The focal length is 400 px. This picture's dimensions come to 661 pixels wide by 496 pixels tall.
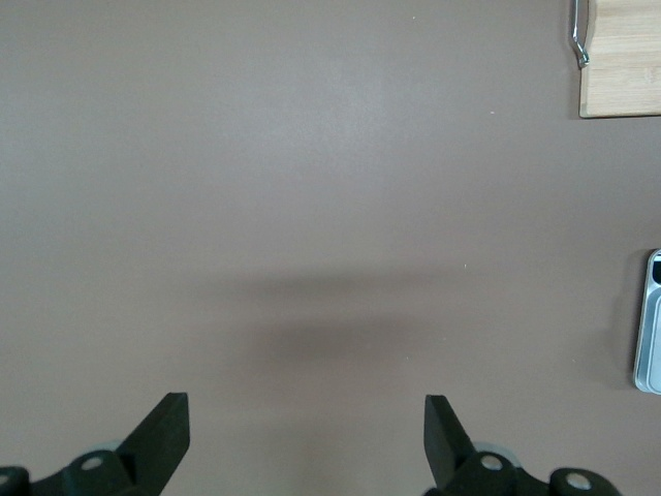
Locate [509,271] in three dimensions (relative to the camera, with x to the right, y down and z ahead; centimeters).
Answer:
(23.9, 2.5, 54.2)

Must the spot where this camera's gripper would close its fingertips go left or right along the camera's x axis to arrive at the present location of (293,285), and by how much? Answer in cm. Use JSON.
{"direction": "left", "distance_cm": 4.4}

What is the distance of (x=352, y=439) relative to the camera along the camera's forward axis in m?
0.582

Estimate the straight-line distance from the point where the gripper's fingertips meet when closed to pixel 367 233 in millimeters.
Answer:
383

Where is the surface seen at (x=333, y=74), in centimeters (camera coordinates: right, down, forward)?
(-0.1, -22.3, 50.0)

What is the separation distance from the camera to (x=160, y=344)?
558 millimetres

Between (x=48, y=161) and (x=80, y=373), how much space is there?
295 mm

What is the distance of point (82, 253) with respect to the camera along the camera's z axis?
0.537 meters

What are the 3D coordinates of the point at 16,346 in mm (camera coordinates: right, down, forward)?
(-447, 132, 559)

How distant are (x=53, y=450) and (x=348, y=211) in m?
0.556

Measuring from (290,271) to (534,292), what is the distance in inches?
13.18

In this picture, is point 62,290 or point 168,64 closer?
point 168,64

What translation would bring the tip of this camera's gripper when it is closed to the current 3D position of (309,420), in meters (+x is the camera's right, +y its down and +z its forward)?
(-0.025, 0.180, 0.413)

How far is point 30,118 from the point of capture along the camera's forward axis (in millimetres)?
508

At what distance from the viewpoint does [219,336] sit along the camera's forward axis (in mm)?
556

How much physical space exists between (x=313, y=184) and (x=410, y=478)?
45.4 cm

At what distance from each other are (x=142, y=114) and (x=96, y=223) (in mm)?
157

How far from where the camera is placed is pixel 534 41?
49.4 cm

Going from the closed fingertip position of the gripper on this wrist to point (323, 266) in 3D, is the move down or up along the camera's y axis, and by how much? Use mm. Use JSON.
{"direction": "up", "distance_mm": 44}

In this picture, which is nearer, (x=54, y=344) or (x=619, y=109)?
(x=619, y=109)

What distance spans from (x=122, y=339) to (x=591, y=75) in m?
0.710

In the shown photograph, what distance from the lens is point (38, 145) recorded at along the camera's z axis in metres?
0.513

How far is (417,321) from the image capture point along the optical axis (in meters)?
0.553

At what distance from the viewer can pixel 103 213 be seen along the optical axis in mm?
528

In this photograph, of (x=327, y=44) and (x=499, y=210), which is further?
(x=499, y=210)
